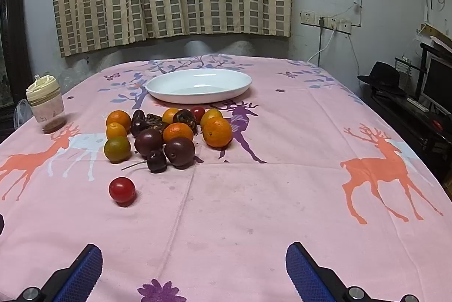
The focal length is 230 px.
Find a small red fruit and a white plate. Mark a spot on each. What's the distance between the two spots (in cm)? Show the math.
Small red fruit: pixel (122, 190), depth ≈ 24.2 cm
White plate: pixel (190, 86), depth ≈ 56.3 cm
Gap in the image plane ≈ 26.6 cm
Depth gap = 56.3 - 24.2 = 32.1 cm
Distance = √(gap in the image plane² + depth gap²) = √(26.6² + 32.1²) = 41.7 cm
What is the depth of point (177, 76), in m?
0.593
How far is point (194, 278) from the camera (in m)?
0.165
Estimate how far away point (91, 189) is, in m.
0.277
